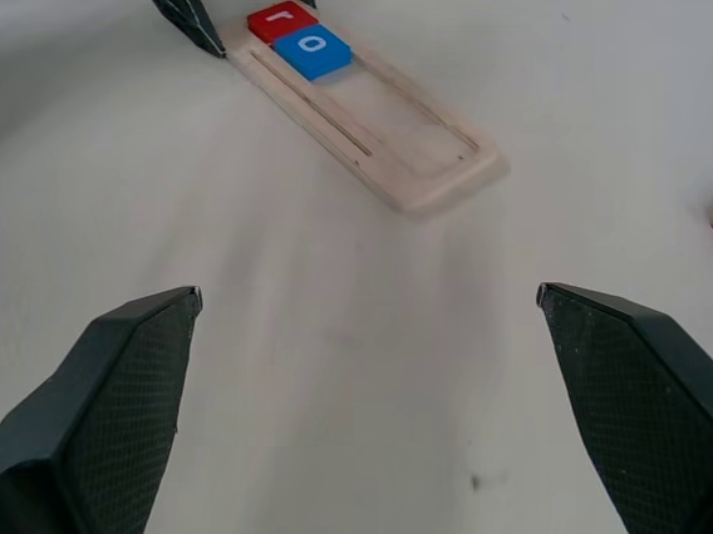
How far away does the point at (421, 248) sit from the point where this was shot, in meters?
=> 0.199
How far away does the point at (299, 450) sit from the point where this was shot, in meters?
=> 0.153
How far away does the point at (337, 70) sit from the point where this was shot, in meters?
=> 0.267
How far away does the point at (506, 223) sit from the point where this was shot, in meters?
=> 0.205
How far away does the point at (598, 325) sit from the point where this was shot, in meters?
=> 0.082
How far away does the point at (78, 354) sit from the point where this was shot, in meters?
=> 0.067
